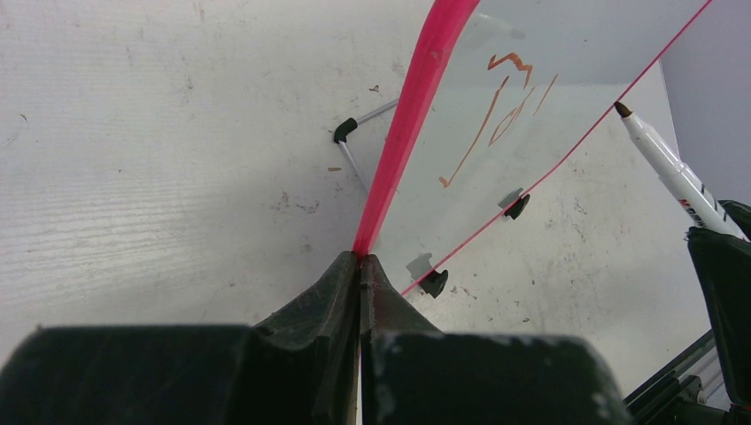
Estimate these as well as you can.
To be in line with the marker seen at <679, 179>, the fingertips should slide 0.123 meters to the right.
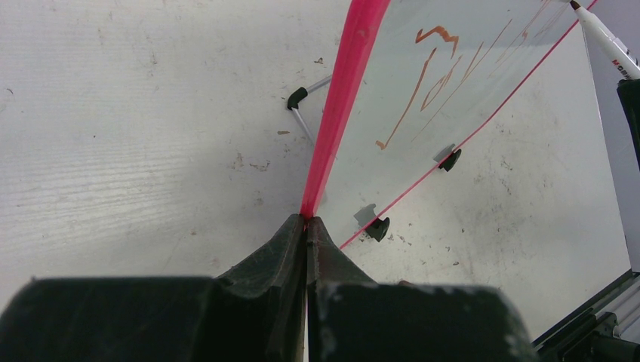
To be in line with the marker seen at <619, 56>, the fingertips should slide 0.194 meters to the right.
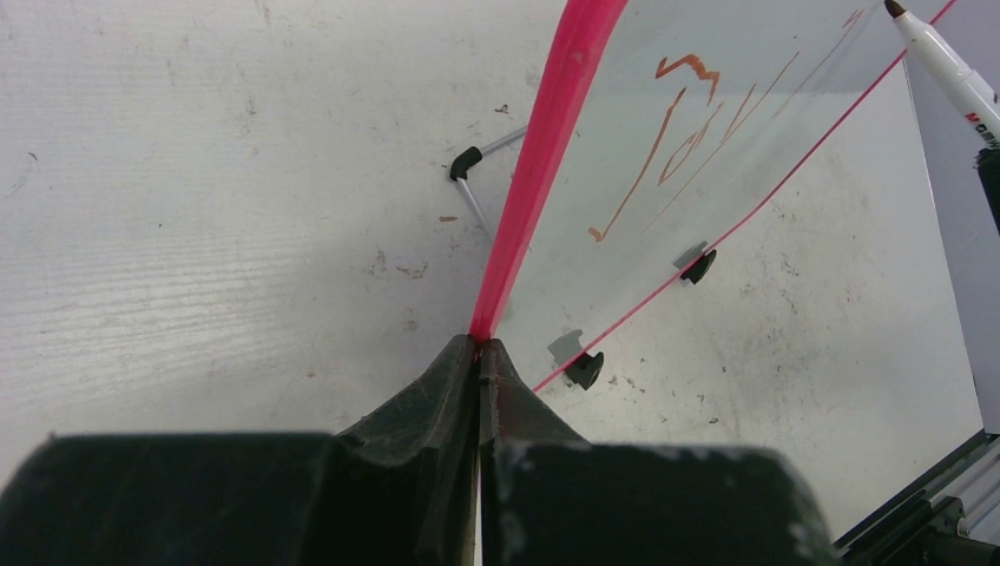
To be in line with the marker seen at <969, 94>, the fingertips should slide 0.162 meters to the right.
